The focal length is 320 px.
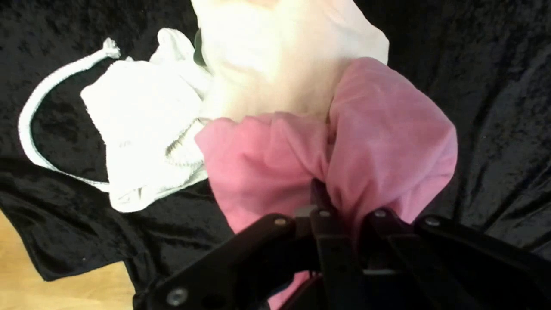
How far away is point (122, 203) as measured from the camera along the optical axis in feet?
1.42

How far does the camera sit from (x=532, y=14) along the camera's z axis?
16.24 inches

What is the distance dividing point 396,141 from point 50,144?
1.574ft

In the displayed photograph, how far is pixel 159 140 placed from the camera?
0.36 metres

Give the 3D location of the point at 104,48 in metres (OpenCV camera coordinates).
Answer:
(-0.231, -0.146, 0.423)

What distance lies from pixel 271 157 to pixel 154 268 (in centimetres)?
38.7

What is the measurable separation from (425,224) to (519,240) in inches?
18.28

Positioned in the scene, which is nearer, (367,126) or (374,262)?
(374,262)

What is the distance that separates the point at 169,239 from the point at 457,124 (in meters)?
0.44

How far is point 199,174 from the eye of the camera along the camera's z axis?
43.0cm

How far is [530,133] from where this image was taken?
439mm

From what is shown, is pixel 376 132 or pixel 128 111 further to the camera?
pixel 128 111

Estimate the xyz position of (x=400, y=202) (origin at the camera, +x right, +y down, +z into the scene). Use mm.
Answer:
(54, 20, 140)

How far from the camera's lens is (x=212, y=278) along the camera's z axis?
0.297ft

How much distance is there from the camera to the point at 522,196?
0.45 meters

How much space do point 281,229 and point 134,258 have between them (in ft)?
1.40

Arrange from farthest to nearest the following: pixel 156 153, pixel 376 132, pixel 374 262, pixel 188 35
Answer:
1. pixel 188 35
2. pixel 156 153
3. pixel 376 132
4. pixel 374 262

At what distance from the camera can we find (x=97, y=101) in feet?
1.24

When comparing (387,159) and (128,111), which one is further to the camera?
(128,111)

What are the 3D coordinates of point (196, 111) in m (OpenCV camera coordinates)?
(-0.094, -0.054, 0.371)

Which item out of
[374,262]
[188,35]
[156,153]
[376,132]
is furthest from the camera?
[188,35]

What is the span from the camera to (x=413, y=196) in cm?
14.5

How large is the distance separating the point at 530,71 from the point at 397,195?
0.43 meters
